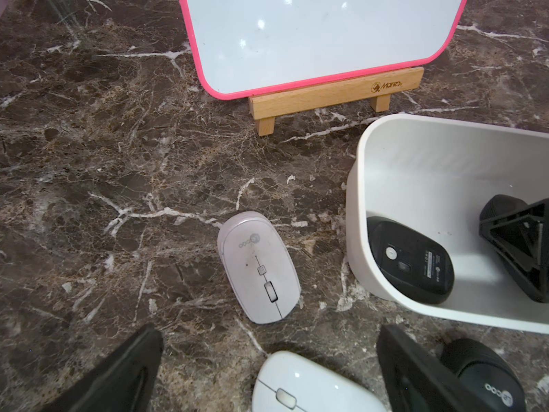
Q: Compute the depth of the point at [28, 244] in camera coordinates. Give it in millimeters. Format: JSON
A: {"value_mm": 219}
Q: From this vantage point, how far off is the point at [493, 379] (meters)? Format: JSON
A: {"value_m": 0.181}
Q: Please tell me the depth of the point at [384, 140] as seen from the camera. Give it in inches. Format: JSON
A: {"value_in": 9.3}
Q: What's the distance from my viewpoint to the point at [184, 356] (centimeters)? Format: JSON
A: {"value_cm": 19.8}
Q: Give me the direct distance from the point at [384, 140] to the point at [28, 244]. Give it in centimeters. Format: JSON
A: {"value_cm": 36.5}
